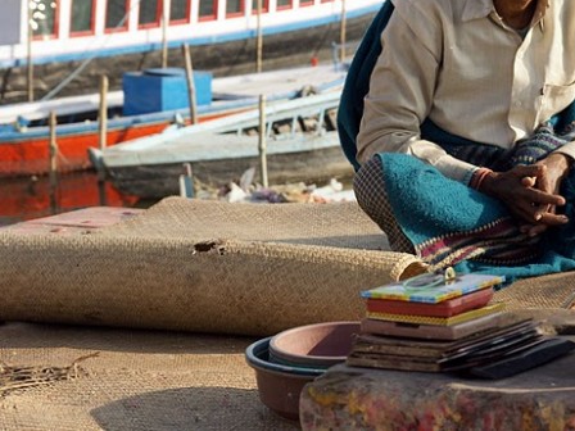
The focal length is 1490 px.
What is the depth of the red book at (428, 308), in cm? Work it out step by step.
Edge pixels: (366, 310), (491, 299)
Physical size ≈ 25.1 cm
Size in the image = sqrt((491 - 366)^2 + (310 - 299)^2) = 125 px
Depth = focal length * physical size / size in the image = 1490 * 25.1 / 125 = 299.2 cm
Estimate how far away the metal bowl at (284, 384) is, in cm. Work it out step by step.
Edge pixels: (246, 347), (308, 382)
Physical size ≈ 15.9 cm
Size in the image = sqrt((308 - 246)^2 + (382 - 347)^2) = 71 px
Depth = focal length * physical size / size in the image = 1490 * 15.9 / 71 = 333.7 cm
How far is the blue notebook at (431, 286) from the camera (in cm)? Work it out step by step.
Edge pixels: (361, 296), (502, 279)
Physical size ≈ 29.0 cm
Size in the image = sqrt((502 - 361)^2 + (296 - 279)^2) = 142 px
Depth = focal length * physical size / size in the image = 1490 * 29.0 / 142 = 304.3 cm
